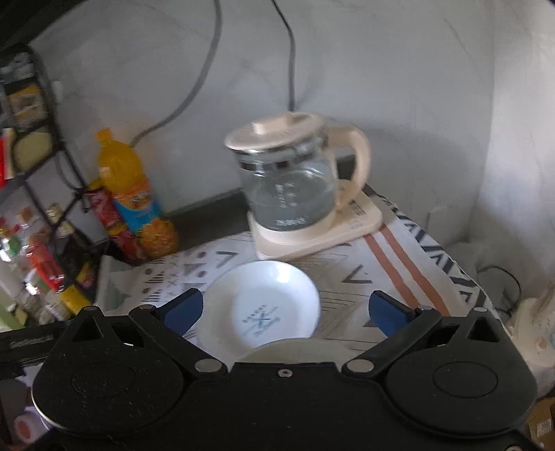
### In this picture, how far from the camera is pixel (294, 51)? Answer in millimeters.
The depth is 401 mm.

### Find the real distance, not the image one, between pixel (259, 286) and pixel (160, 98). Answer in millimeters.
Somewhere around 380 mm.

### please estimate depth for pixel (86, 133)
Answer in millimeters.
Maybe 375 mm.

